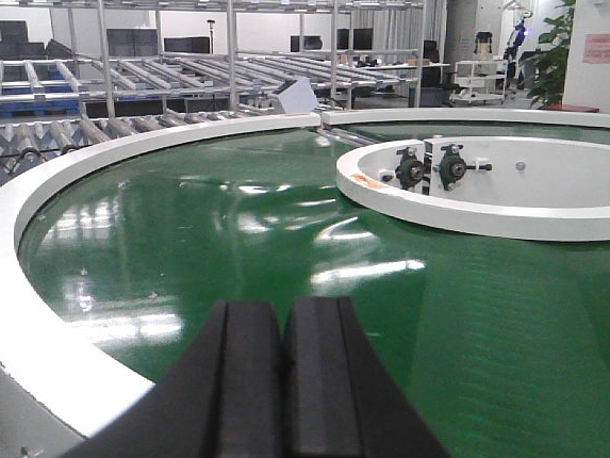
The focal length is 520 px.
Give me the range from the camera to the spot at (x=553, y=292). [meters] ~0.565 meters.
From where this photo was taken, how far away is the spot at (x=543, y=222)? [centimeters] ~68.4 centimeters.
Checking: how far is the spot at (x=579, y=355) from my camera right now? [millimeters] ~459 millimeters.
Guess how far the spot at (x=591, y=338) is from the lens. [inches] ~19.0 inches.
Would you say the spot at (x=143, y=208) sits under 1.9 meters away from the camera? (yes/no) Yes.
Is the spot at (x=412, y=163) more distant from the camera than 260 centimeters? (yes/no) No.
